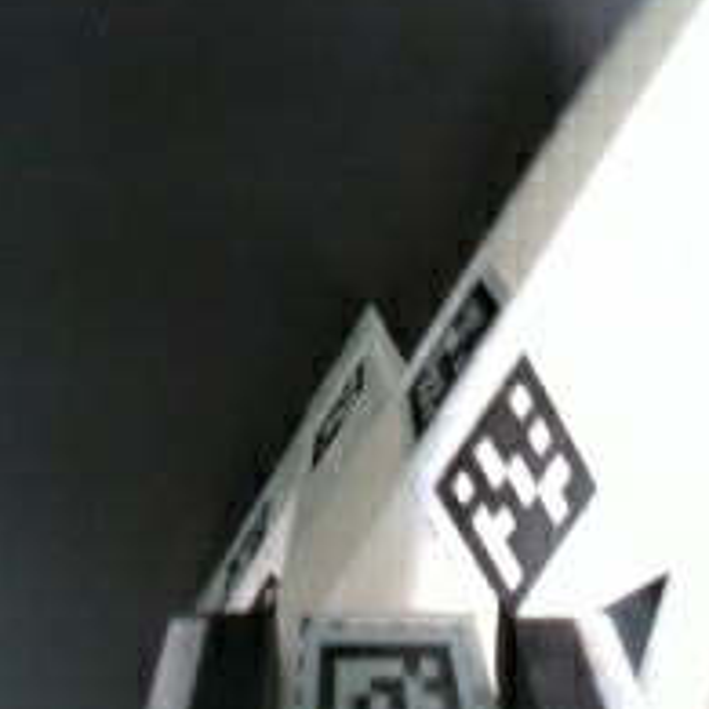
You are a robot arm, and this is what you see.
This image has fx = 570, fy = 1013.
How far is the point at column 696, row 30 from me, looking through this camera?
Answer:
approximately 8.8 centimeters
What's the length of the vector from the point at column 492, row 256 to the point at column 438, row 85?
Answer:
approximately 8.2 centimeters
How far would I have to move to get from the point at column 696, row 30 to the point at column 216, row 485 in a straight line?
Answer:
approximately 16.4 centimeters
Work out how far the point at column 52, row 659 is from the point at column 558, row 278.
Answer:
approximately 20.3 centimeters
